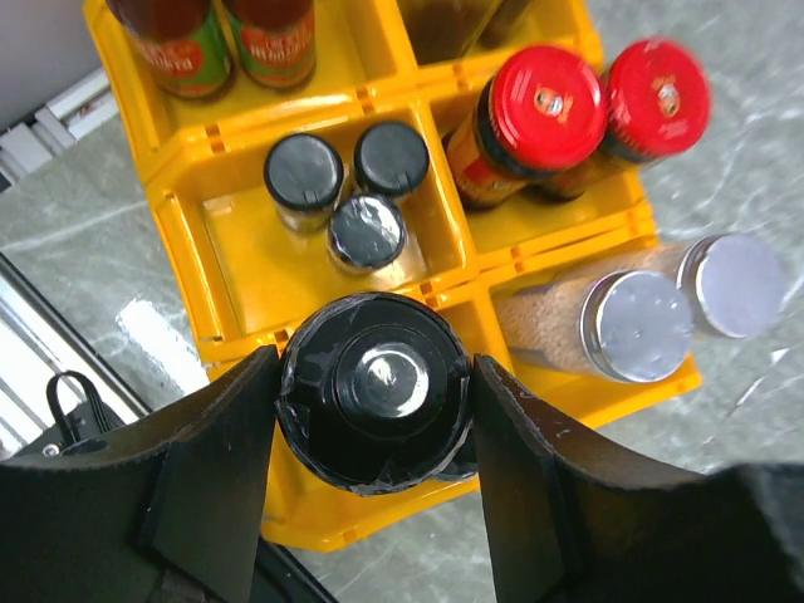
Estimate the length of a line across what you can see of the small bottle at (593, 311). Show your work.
Real size ≈ 5.7 cm
Edges: (593, 270), (593, 374)
Size in the image = 374 - 270 = 104 px
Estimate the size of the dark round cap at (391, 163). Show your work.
Real size ≈ 4.0 cm
Edges: (391, 122), (391, 197)
Size in the image = 197 - 122 = 75 px
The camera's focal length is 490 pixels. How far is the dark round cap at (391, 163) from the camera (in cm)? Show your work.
Distance from the camera = focal length · real size / size in the image = 490 · 4.0 / 75 = 26.1 cm
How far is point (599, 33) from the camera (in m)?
0.421
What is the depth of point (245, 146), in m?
0.277
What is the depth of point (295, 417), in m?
0.131
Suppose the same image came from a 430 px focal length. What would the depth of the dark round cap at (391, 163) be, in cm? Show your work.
Distance from the camera = focal length · real size / size in the image = 430 · 4.0 / 75 = 22.9 cm
